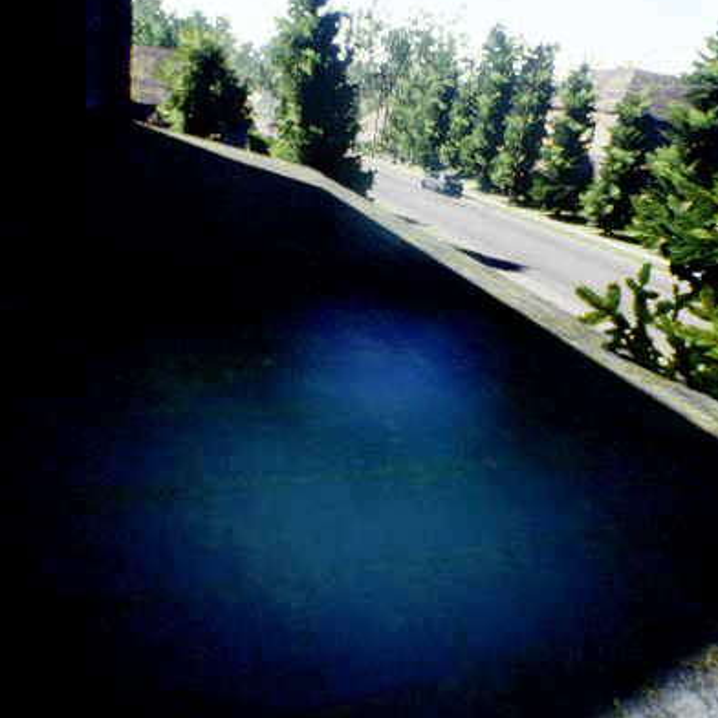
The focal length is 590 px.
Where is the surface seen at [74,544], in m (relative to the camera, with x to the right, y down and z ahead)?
(-0.79, 0.51, 1.82)

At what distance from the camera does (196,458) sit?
2.15 metres

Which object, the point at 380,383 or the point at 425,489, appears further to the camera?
the point at 380,383

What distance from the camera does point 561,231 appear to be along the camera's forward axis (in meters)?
34.2

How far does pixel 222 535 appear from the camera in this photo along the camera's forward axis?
1.92m

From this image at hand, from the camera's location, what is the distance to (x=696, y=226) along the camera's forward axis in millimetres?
4568

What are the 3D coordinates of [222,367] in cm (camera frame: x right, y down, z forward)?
(-58, 2, 260)

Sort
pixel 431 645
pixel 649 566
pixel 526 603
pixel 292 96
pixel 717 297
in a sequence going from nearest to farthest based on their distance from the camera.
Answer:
pixel 431 645
pixel 526 603
pixel 649 566
pixel 717 297
pixel 292 96

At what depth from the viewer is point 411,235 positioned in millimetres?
9118

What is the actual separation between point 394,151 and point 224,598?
71.3 metres

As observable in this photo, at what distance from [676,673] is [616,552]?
1.35 feet

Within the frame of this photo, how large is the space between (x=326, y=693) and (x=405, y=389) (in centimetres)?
134

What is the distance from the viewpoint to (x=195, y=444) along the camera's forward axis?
7.24 ft

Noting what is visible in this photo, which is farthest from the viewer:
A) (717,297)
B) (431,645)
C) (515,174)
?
(515,174)

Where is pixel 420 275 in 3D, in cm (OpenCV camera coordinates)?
(61, -84, 567)

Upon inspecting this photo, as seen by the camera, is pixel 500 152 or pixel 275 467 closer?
pixel 275 467

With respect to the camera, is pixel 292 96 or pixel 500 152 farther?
pixel 500 152

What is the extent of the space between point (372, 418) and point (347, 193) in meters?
11.8

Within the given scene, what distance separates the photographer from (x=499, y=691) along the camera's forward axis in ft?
5.46

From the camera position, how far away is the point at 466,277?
6626 mm

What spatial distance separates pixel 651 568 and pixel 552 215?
42.5 metres

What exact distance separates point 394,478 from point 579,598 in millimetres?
721

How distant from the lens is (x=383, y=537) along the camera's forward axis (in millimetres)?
2010
